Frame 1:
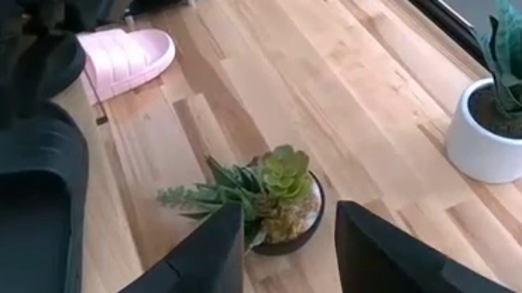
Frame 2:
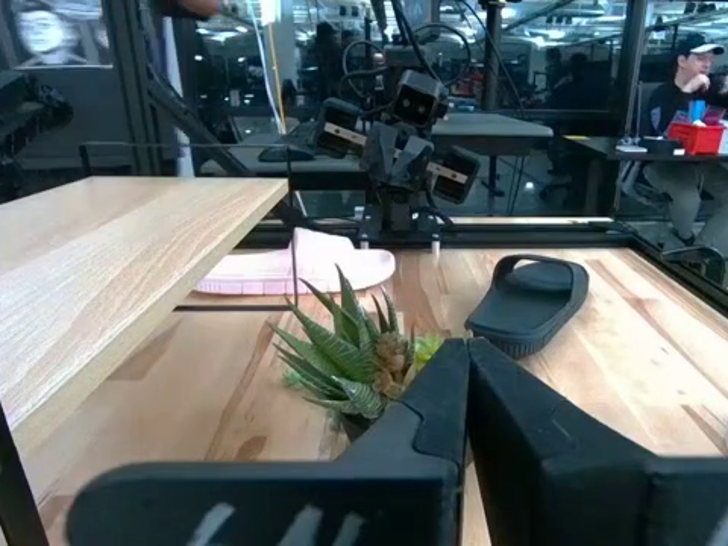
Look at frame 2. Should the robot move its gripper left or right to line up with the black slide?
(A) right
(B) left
A
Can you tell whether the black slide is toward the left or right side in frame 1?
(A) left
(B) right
A
